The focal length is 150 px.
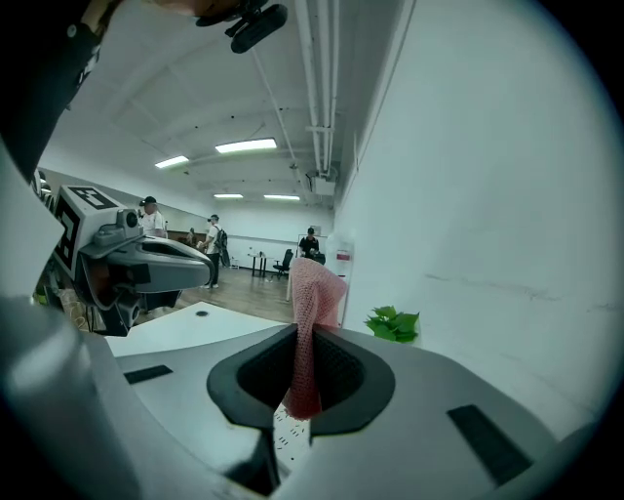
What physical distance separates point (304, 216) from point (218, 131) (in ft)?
10.861

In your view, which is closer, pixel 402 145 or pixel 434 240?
pixel 434 240

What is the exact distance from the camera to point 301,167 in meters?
3.447

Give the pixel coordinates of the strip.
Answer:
[285,436]

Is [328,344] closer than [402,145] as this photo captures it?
Yes

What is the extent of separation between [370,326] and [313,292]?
44.7 cm

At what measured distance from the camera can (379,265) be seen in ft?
2.517

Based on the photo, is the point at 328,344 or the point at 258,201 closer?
the point at 328,344

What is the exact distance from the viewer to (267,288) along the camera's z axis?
379.3cm

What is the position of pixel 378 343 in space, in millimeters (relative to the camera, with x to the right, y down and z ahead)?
(39, 52, 73)

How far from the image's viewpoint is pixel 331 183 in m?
3.278

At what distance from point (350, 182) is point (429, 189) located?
1865 mm

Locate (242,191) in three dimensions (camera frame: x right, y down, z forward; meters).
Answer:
(-2.400, -2.107, 4.684)

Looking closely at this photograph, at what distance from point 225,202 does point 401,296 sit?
587.3cm

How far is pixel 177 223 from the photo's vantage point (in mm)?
4141

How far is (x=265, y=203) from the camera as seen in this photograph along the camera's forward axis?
4743 mm

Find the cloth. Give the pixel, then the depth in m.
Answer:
(310, 322), 0.100 m

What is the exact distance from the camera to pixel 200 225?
4848mm

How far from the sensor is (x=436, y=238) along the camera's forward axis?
0.344 m
